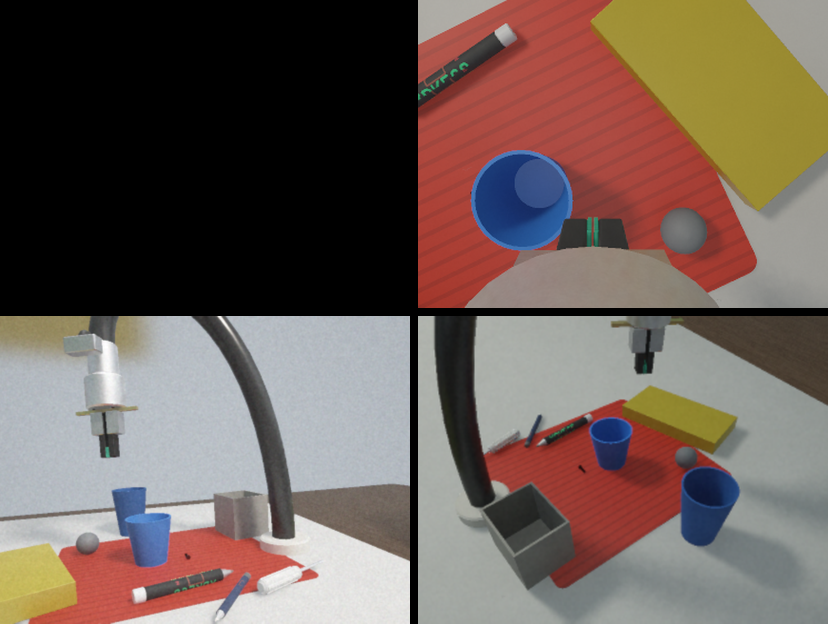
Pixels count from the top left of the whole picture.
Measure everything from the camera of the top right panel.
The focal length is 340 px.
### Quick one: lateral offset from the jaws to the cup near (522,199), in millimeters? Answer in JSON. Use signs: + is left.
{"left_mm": 71}

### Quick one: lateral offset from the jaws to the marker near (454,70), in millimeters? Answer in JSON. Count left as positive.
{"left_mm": 129}

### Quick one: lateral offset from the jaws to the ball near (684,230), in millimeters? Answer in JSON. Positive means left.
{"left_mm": -80}

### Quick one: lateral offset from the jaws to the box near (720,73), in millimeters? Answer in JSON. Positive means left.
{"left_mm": -114}

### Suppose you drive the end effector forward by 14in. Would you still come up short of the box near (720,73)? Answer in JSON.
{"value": false}

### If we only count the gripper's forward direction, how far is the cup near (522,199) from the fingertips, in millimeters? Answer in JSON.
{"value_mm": 181}

